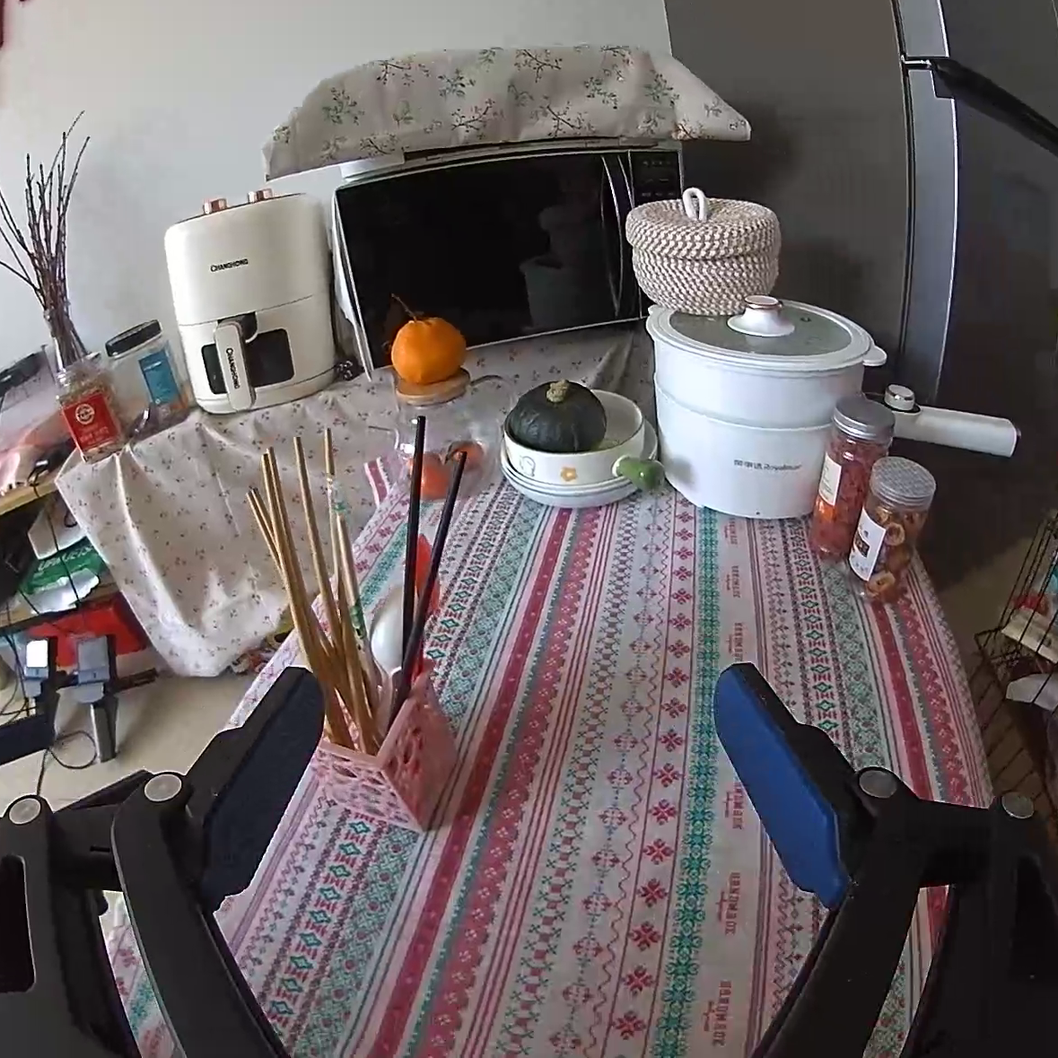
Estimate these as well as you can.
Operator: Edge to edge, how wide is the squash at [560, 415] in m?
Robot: 0.102 metres.
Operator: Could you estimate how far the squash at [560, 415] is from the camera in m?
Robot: 0.545 metres.
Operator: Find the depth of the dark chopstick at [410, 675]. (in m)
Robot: 0.294 metres.
